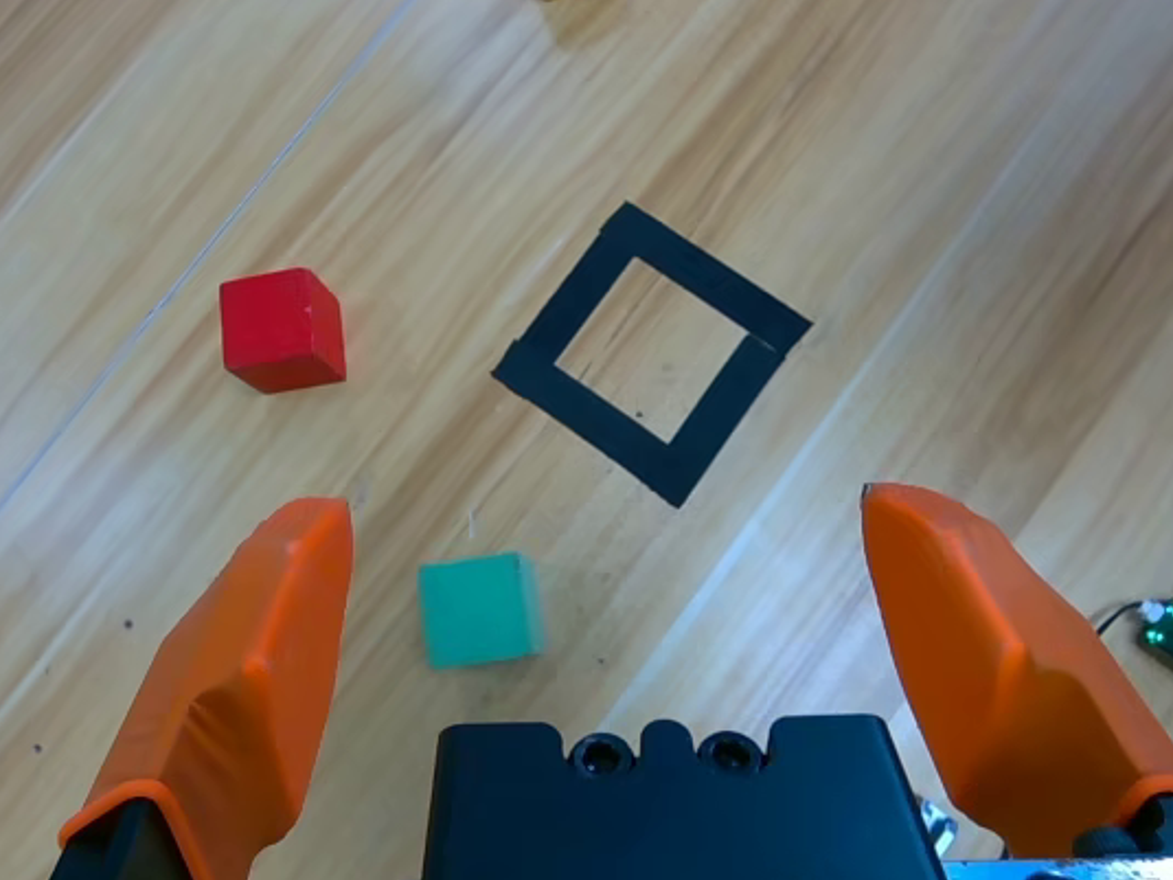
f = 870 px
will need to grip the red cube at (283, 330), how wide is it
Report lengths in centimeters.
5.2
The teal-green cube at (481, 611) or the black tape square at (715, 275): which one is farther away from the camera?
black tape square
